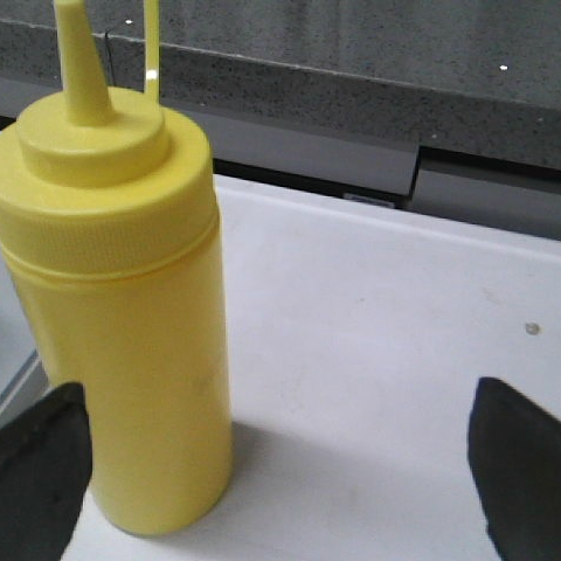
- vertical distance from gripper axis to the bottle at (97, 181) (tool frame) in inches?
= up 1.6
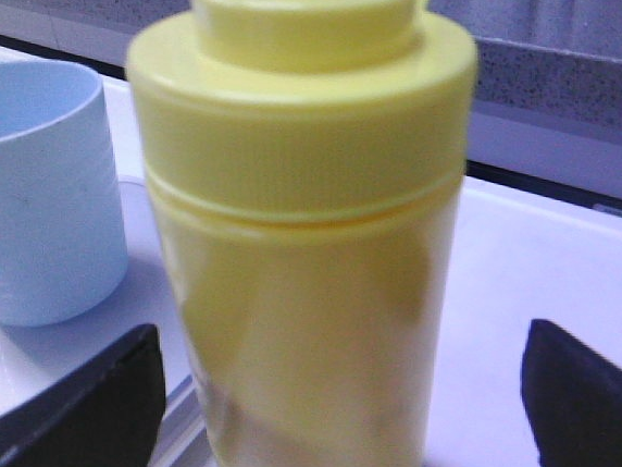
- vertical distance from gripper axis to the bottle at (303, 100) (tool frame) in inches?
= up 2.3
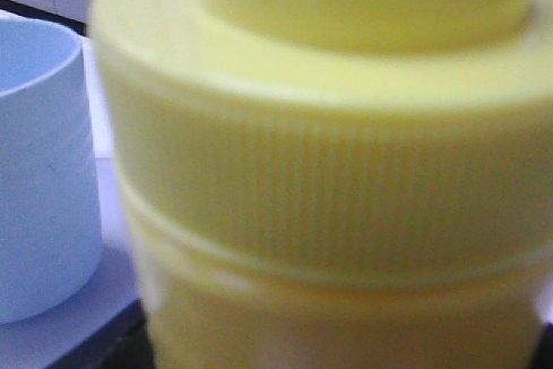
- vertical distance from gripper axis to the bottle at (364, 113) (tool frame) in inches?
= up 2.2
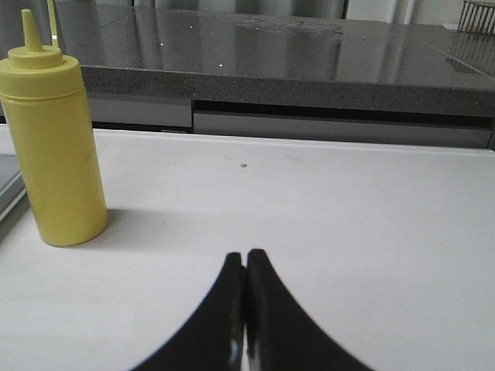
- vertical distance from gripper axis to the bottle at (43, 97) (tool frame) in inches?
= up 1.0
